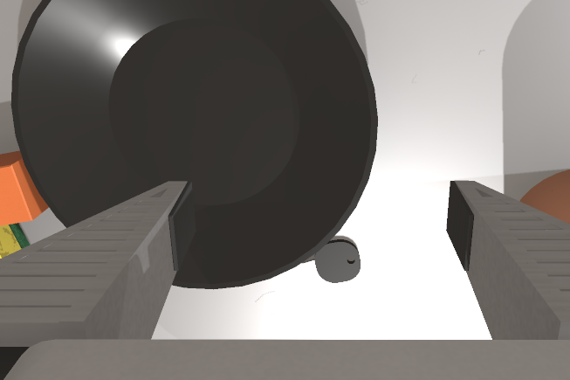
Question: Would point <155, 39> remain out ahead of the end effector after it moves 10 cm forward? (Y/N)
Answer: Y

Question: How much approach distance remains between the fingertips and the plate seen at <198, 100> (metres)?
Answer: 0.131

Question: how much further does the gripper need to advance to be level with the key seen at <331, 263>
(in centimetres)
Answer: 12.7

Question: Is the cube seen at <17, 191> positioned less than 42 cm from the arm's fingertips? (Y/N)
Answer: Y

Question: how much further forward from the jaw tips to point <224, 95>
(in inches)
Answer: 5.1

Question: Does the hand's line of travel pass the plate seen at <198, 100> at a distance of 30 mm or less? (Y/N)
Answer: N

